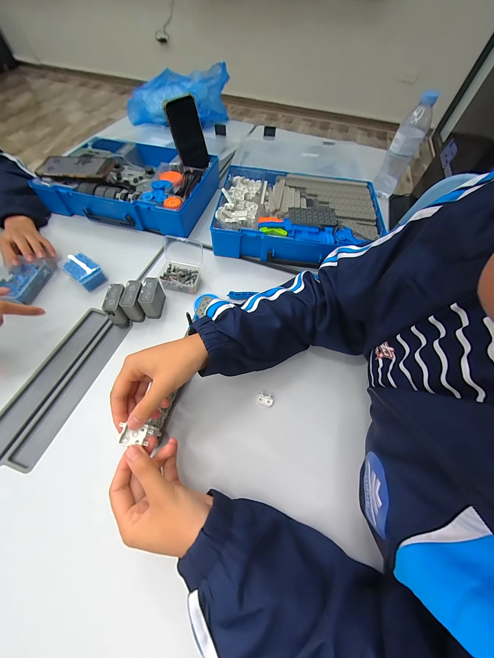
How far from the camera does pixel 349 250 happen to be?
33.7cm

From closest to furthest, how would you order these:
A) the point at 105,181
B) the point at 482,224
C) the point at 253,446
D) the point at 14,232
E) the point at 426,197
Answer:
the point at 482,224 < the point at 253,446 < the point at 14,232 < the point at 105,181 < the point at 426,197

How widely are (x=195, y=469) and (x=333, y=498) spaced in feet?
0.60

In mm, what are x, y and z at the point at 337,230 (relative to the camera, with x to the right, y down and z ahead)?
(185, -202, 468)

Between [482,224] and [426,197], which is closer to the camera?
[482,224]

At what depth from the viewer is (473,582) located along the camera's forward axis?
129 millimetres

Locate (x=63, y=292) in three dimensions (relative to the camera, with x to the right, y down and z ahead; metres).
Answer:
(-0.356, -0.072, 0.443)

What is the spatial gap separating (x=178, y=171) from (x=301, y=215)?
0.34m

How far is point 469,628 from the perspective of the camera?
0.391 ft

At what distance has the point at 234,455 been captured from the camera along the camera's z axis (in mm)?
316

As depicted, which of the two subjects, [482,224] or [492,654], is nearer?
[492,654]

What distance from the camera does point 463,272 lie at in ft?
0.59

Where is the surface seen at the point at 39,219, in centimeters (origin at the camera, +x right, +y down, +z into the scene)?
(-48.1, -25.4, 52.8)

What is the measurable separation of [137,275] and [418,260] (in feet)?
1.58

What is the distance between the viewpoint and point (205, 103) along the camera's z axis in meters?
0.75

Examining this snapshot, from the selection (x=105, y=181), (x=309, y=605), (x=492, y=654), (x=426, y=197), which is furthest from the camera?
(x=426, y=197)

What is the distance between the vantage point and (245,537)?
0.21 meters

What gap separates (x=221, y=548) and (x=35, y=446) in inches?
11.58

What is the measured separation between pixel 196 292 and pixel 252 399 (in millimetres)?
231

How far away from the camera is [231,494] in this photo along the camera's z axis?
0.29 m

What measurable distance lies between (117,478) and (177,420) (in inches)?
4.00

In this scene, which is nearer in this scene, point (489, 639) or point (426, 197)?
point (489, 639)

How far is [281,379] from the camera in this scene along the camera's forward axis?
36.5 cm
